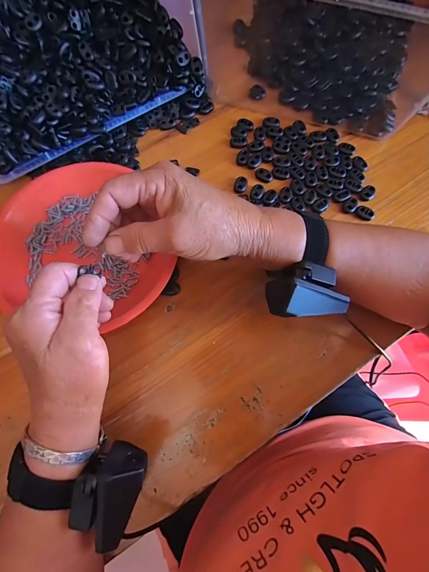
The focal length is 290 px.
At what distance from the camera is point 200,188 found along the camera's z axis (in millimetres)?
211

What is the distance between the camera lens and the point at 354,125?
1.257 ft

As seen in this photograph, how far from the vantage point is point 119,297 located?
1.026 feet

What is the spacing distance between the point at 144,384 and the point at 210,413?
0.071 m

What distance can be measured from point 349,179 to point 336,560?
0.359m

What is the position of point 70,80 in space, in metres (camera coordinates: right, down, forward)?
(-0.167, -0.238, 0.340)

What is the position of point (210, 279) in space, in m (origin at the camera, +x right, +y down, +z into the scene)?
(-0.004, -0.008, 0.322)

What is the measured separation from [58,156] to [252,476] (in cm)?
43.5

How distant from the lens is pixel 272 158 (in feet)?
1.199

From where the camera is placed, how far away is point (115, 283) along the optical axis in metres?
0.317

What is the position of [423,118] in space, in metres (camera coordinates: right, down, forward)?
(0.283, -0.226, 0.397)

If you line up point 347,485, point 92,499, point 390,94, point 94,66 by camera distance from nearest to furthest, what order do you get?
point 92,499
point 347,485
point 94,66
point 390,94

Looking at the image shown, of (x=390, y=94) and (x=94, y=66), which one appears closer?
(x=94, y=66)

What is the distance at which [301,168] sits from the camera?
1.189 ft

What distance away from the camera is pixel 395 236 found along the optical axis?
0.246 metres

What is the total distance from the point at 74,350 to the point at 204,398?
14.6 centimetres

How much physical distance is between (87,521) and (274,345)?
20.5 cm

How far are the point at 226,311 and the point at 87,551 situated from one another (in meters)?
0.219

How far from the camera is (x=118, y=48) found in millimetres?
355

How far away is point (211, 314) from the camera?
0.315 meters

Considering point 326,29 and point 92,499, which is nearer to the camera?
point 92,499

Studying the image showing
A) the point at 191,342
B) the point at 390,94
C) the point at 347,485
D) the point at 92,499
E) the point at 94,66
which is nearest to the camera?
the point at 92,499

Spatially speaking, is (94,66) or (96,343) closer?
(96,343)
